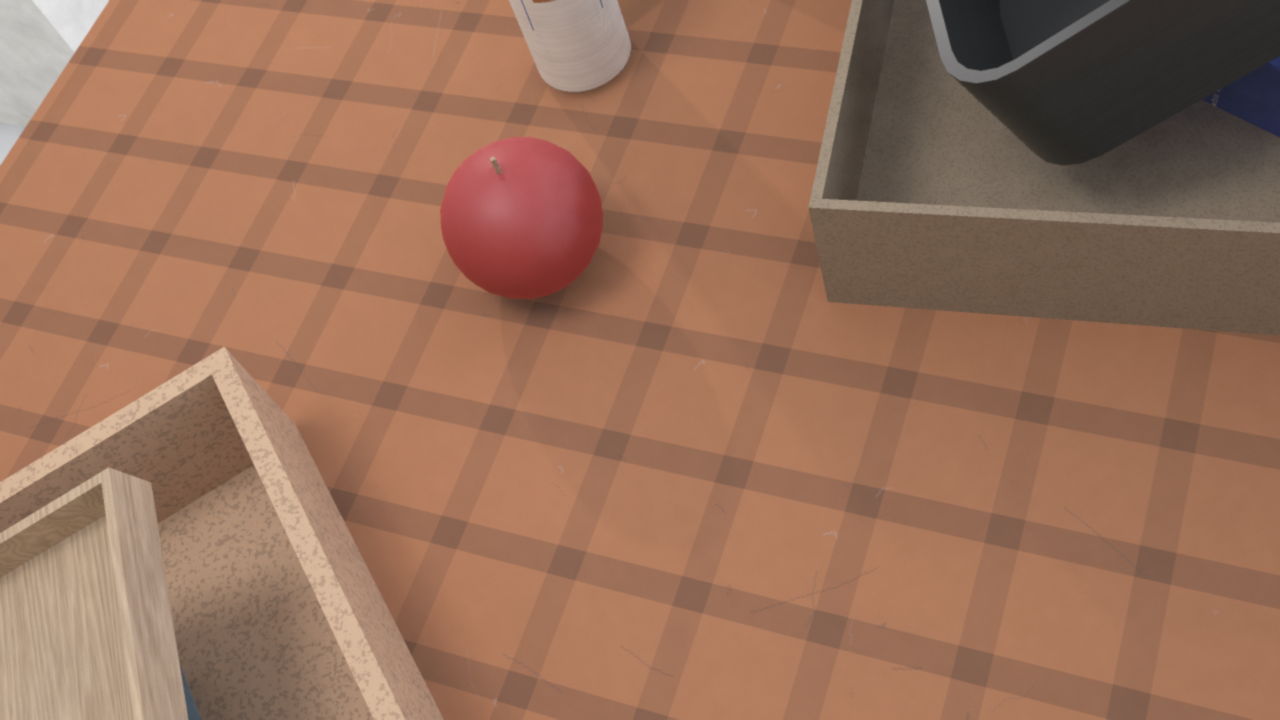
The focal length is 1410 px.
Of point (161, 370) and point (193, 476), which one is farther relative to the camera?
point (161, 370)

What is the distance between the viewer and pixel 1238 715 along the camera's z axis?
1.738 ft

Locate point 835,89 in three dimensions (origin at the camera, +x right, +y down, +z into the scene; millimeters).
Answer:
(88, -121, 630)

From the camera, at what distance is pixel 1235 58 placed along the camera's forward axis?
22.18 inches

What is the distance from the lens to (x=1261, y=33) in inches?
21.77

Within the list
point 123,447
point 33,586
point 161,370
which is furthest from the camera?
point 161,370

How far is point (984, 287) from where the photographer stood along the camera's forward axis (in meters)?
0.62

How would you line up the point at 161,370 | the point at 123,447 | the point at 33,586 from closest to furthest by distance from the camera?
1. the point at 33,586
2. the point at 123,447
3. the point at 161,370

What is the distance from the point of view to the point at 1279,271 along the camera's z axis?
0.56 metres

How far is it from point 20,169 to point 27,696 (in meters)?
0.39

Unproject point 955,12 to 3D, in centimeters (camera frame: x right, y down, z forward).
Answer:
(14.0, -15.4, 62.3)

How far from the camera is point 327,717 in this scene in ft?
2.00

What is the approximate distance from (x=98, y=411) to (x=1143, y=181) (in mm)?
531

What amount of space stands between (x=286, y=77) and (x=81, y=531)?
34.3 centimetres

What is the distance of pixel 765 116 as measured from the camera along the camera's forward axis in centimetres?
72.9

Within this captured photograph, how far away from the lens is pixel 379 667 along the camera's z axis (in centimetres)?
53.6

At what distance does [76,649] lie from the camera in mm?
555

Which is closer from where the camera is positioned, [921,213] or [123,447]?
[921,213]

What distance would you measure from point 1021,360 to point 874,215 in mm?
98

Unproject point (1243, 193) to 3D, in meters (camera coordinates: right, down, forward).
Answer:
(0.274, -0.076, 0.639)

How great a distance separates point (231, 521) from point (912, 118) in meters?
0.39

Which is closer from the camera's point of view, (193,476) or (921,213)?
(921,213)

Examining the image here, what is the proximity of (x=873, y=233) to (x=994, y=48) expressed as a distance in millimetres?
115
